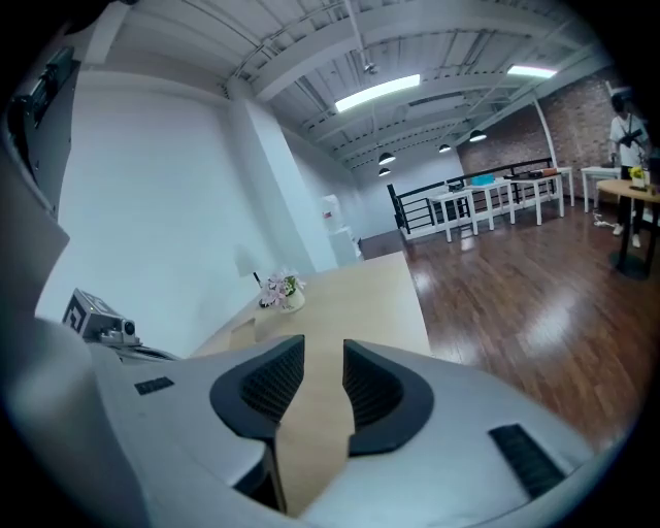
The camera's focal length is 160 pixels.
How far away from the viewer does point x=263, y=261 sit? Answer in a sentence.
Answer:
The z-distance from the camera to point x=263, y=261 is 47.6 inches.
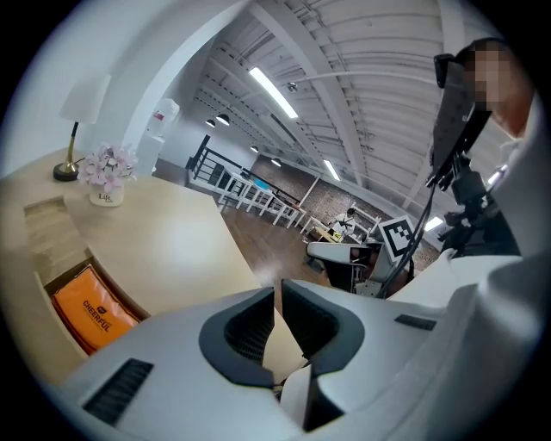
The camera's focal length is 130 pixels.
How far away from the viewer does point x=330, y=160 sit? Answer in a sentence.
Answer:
The z-distance from the camera to point x=330, y=160 is 159.5 inches.
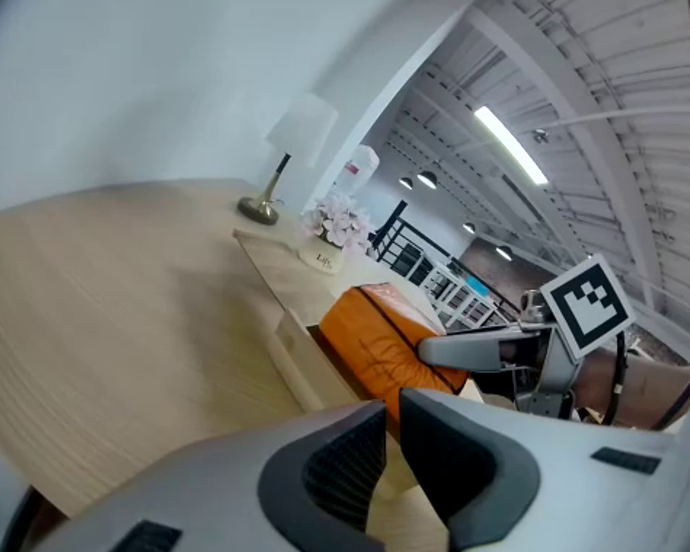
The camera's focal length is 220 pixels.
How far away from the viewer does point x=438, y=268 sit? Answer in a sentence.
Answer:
The z-distance from the camera to point x=438, y=268 is 114.2 inches.
